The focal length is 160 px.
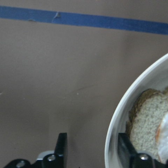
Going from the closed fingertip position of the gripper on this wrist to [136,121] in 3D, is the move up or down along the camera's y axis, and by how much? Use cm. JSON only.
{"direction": "up", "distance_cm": 2.4}

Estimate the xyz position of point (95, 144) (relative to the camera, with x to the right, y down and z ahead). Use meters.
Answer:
(0.012, 0.063, 0.172)

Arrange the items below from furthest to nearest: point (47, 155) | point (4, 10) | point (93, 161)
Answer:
1. point (93, 161)
2. point (4, 10)
3. point (47, 155)

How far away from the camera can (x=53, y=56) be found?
0.484 ft

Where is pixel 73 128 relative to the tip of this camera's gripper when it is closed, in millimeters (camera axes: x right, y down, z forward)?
(-19, -13, 5)

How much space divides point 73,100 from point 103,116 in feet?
0.115

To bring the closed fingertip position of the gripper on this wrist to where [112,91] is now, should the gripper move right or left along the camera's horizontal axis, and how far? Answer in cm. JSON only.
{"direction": "right", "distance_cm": 2.0}

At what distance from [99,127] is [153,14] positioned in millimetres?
117

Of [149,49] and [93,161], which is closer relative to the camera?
[149,49]

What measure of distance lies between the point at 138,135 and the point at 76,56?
9.2 cm

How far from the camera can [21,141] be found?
166 millimetres

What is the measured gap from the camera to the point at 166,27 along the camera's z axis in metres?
0.148

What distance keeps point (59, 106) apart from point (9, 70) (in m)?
0.058

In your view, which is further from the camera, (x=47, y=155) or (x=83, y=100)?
(x=83, y=100)

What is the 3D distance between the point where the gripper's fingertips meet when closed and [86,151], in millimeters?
20

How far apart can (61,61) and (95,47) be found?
0.033 metres

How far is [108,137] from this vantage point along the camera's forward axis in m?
0.146

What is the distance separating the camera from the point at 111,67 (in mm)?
153

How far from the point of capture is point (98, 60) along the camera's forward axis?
0.495ft

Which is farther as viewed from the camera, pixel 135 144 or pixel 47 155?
pixel 135 144

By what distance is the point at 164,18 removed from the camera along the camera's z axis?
0.146 metres

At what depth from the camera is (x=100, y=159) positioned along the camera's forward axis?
17.7 centimetres

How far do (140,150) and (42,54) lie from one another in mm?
128

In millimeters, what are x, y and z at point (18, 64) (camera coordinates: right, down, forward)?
(-60, -18, 147)

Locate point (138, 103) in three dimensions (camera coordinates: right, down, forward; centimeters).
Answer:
(4.9, 1.8, 14.6)

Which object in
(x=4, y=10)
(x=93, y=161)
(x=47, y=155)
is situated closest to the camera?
(x=47, y=155)

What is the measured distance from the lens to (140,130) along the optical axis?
0.493 ft
